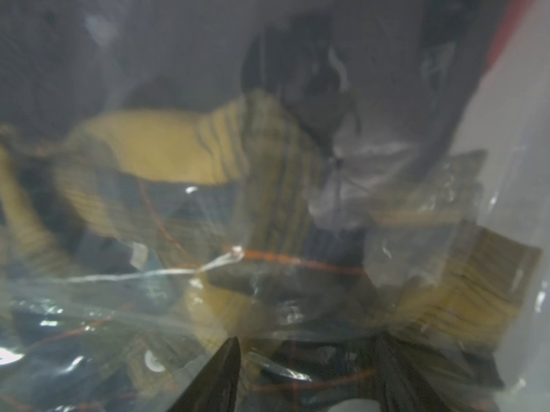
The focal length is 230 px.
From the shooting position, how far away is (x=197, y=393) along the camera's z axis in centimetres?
6.4

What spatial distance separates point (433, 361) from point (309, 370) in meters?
0.051

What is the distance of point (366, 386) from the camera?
9.0 centimetres

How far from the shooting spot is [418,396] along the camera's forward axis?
0.059m

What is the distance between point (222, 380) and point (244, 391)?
2.9 centimetres

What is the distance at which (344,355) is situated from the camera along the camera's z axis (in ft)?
0.304

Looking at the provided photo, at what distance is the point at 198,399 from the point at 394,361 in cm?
6.1

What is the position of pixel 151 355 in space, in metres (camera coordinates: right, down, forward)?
(-0.054, 0.061, 0.103)

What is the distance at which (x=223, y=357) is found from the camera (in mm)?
78

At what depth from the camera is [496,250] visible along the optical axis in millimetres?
87

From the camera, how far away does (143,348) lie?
0.336 feet

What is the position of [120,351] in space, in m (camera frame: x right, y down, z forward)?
(-0.067, 0.059, 0.102)

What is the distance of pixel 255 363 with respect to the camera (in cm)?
9.6

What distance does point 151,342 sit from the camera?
102 mm

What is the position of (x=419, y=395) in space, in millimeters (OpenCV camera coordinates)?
(39, 48, 60)

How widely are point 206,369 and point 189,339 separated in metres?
0.033
